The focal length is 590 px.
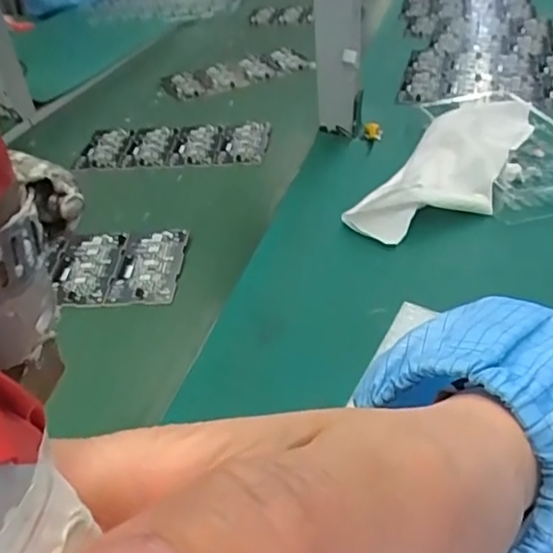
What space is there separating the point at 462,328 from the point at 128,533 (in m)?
0.136

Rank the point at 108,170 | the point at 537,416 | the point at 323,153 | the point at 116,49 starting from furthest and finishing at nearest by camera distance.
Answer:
the point at 116,49 > the point at 108,170 > the point at 323,153 > the point at 537,416

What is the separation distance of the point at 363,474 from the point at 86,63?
163.5 centimetres

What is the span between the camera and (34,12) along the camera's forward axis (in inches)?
57.96

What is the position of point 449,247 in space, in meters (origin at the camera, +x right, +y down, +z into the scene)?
(0.146, -0.024, 0.497)

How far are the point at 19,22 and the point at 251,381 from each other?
140.8cm

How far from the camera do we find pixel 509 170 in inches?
21.93

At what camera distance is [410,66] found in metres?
0.830

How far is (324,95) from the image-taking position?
2.095 ft

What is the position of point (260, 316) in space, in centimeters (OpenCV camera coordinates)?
(-1.3, 3.2, 47.5)

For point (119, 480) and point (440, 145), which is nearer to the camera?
point (119, 480)

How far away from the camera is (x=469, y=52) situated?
2.830 feet

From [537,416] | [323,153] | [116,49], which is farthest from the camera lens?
[116,49]

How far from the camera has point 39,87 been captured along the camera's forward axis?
5.225ft

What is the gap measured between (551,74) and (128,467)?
84.0 centimetres

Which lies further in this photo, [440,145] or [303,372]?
[440,145]

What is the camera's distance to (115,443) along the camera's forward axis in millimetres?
99

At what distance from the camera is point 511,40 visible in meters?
0.915

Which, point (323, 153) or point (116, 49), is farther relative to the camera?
point (116, 49)

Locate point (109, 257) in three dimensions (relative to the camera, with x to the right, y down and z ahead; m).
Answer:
(-0.149, -0.017, 0.524)

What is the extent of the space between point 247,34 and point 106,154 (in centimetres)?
61.0

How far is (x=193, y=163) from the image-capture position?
2.229 feet

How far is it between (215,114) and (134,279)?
384 mm
